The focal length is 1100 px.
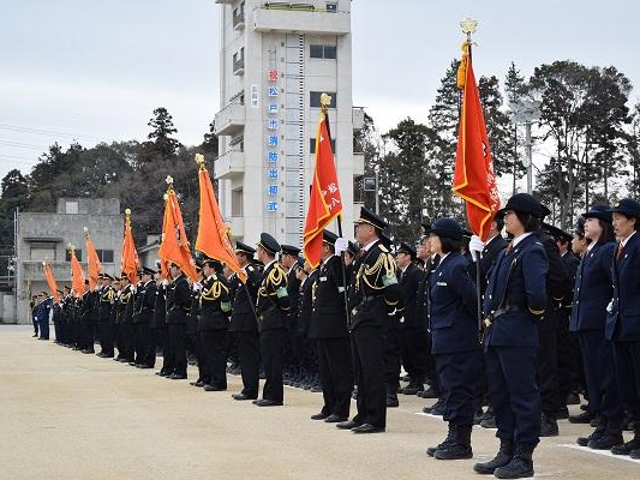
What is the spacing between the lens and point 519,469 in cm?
816

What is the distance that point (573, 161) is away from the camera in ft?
184

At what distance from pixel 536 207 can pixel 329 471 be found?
2.63 meters

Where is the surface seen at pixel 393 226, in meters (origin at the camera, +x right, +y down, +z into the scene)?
(4.35, -0.82, 65.58)

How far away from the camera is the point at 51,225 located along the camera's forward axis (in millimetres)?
76742

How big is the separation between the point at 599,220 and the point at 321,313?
350 cm

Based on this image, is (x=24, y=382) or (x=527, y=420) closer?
(x=527, y=420)

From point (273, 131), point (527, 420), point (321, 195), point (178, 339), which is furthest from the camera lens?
point (273, 131)

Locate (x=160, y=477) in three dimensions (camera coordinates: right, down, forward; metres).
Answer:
(-1.22, 1.82, 8.46)

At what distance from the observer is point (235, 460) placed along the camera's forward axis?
9232 mm

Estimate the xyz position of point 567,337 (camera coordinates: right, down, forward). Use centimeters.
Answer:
(302, 120, 1350)

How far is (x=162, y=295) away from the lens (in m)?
21.4

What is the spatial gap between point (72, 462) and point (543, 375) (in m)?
4.91

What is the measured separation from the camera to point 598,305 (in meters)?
10.1

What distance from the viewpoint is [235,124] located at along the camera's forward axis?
5464 cm

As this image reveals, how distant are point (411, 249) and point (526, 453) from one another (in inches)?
329

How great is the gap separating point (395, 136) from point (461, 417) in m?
58.4

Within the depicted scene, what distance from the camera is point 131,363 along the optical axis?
25.4 m

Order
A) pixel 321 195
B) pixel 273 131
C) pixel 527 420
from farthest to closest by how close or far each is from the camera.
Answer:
pixel 273 131, pixel 321 195, pixel 527 420

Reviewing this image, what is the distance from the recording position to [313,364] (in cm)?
1839

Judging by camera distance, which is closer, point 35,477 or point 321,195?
point 35,477

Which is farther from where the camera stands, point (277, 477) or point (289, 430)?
point (289, 430)

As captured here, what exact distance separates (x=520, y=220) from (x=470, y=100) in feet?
8.58
